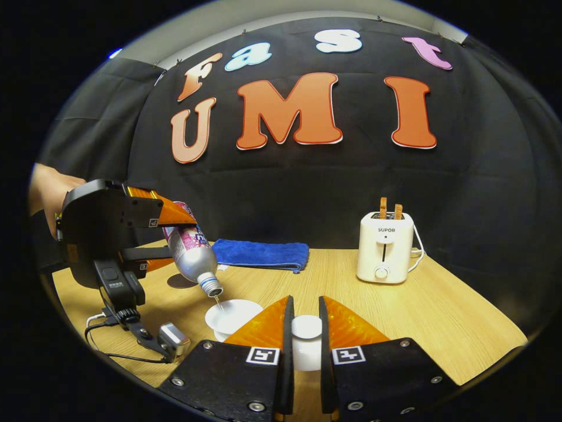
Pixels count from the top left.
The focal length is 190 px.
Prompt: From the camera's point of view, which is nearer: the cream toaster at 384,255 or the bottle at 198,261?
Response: The bottle is closer to the camera.

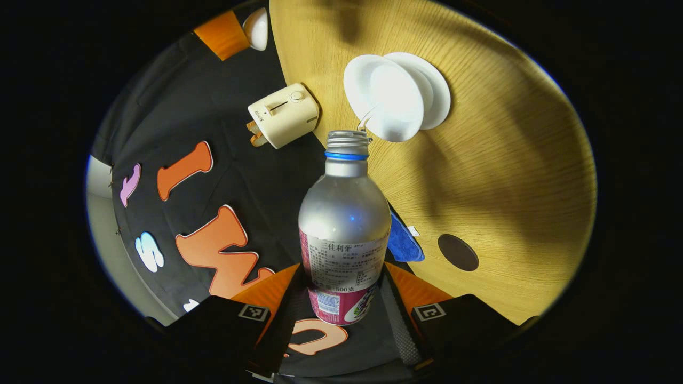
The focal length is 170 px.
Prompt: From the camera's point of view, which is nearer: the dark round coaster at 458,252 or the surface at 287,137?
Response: The dark round coaster at 458,252 is closer to the camera.

